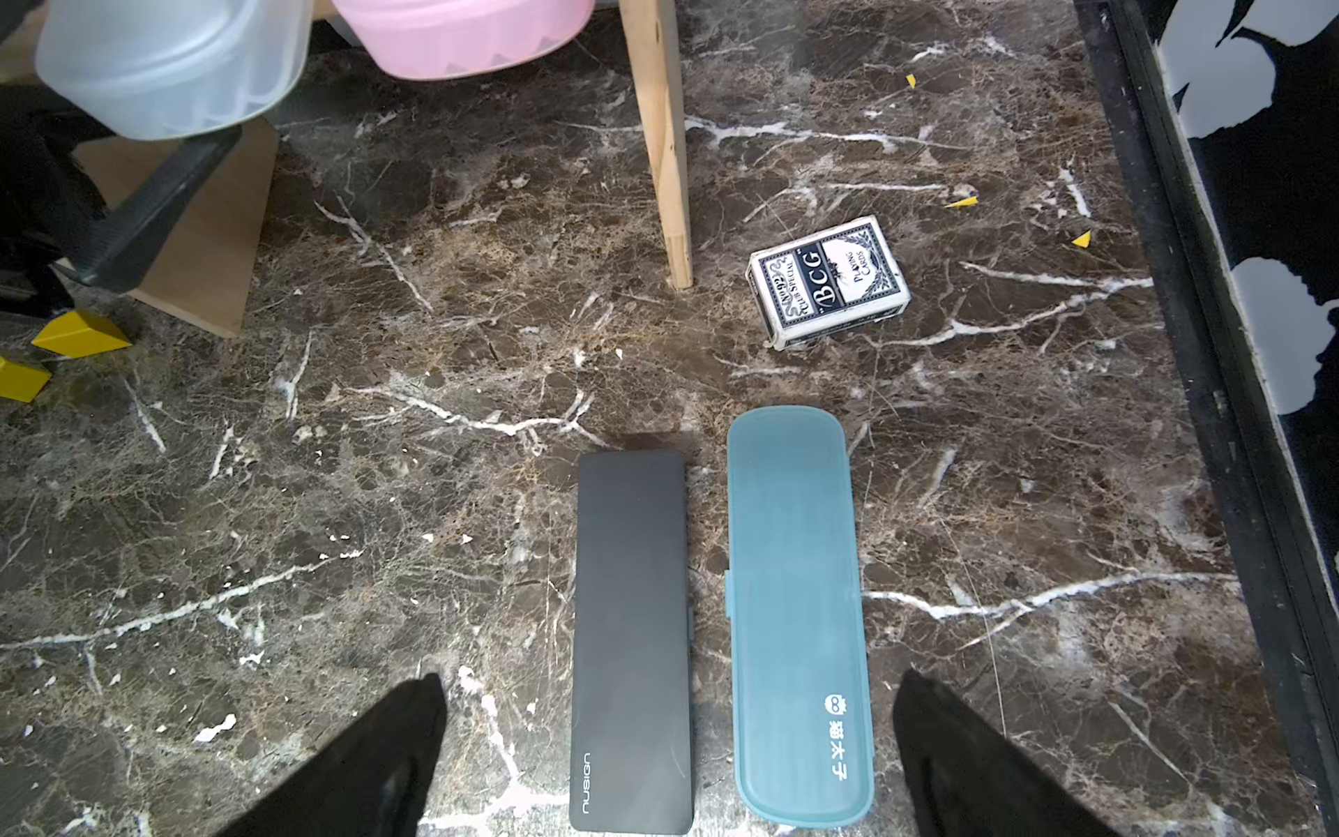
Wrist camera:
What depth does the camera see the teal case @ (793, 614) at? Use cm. 27.4 cm or so.
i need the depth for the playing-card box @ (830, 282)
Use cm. Approximately 31.8 cm.
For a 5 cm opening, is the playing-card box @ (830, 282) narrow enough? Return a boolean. False
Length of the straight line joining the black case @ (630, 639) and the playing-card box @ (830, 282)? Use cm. Estimated: 25.0 cm.
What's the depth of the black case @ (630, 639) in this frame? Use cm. Roughly 27.5 cm.
